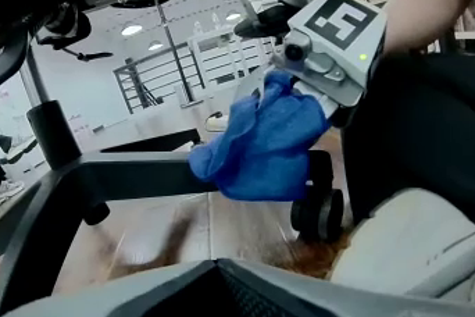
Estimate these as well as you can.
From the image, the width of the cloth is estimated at 0.114 m.
